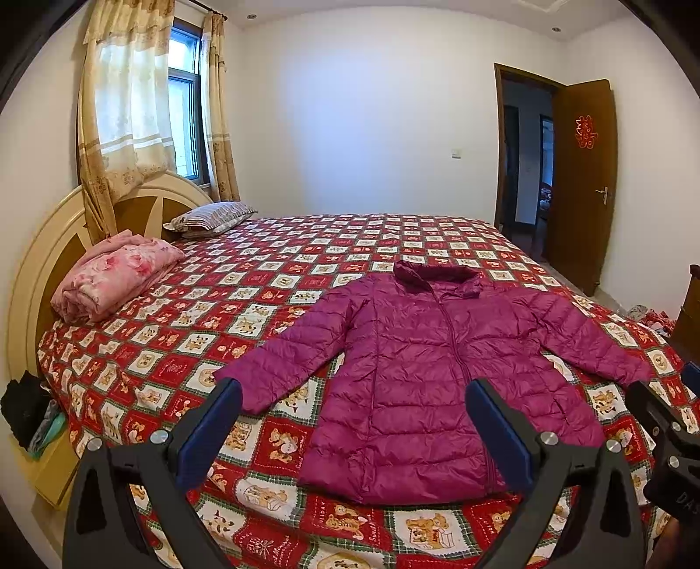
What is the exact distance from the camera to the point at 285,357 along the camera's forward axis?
48.5 centimetres

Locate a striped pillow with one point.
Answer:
(210, 219)

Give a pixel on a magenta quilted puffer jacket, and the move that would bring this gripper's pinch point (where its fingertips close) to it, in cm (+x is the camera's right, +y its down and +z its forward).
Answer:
(420,372), offset (11.1, 8.0, 29.0)

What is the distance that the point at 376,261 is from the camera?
2.960 ft

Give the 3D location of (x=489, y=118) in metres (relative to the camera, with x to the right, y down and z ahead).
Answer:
(1.301, -1.738, 1.881)

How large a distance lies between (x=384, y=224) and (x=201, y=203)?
1.374m

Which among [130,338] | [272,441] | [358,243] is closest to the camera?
[272,441]

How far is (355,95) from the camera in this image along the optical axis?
1.930 metres

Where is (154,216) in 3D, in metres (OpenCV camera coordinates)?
(-1.210, -0.521, 1.251)

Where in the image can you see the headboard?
(40, 262)

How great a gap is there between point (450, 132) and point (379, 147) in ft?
2.275

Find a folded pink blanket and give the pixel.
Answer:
[113,275]

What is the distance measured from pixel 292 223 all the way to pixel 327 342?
1232 millimetres

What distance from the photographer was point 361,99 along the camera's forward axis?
1948 mm

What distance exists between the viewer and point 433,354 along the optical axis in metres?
0.462

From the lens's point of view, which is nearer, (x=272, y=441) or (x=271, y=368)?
(x=272, y=441)

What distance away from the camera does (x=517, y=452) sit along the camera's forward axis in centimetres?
6.3

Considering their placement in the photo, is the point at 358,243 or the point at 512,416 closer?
the point at 512,416

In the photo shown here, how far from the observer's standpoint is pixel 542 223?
3.669 meters

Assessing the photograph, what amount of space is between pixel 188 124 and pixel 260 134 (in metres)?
0.758

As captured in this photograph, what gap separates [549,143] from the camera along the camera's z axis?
9.925 ft
